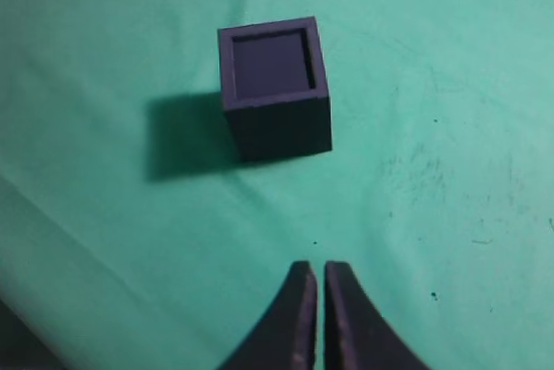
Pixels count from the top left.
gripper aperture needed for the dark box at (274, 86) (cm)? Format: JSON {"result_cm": 8}
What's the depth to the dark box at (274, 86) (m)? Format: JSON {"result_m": 0.38}
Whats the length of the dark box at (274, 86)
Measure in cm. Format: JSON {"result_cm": 11}
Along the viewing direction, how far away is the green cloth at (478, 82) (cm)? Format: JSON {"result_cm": 46}
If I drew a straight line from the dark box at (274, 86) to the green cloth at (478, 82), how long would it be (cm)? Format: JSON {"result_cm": 20}
